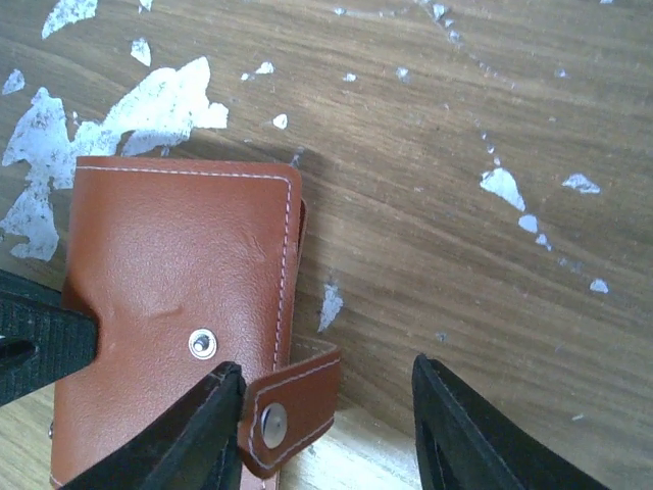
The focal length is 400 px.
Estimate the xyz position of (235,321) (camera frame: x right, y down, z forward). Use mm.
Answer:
(-26, 21, 111)

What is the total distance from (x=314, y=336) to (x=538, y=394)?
0.063 m

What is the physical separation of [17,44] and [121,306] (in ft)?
0.374

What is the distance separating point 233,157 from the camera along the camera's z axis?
5.02 inches

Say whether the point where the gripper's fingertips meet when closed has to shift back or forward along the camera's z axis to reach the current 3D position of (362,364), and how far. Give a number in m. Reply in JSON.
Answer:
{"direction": "forward", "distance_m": 0.021}

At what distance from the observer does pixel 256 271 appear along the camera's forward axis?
0.110 meters

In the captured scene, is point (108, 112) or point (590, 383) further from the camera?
point (108, 112)

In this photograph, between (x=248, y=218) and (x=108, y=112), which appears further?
(x=108, y=112)

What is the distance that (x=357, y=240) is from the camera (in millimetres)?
117

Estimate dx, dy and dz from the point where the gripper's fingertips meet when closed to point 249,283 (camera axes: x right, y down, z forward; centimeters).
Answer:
(-2.2, -2.3, 1.5)

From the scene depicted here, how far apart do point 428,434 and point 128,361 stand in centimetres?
8.9

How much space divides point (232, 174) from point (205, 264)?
0.027m

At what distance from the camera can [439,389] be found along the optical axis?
0.078m

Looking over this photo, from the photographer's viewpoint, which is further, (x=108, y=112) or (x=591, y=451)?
(x=108, y=112)

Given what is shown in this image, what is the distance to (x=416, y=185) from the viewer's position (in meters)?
0.113

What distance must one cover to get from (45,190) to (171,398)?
0.305 ft

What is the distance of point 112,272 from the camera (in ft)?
0.394

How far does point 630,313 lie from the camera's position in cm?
10.0

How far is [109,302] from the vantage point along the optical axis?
12.1 cm

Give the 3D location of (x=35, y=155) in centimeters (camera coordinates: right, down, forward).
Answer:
(-11.0, -3.4, 14.8)

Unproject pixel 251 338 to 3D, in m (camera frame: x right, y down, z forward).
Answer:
(-0.021, 0.025, 0.111)

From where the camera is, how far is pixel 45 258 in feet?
0.479

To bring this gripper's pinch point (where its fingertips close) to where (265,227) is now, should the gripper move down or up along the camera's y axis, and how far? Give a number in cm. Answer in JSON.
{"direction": "up", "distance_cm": 3.8}

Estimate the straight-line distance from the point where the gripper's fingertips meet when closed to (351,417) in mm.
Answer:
28

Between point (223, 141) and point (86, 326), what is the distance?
7.0 centimetres
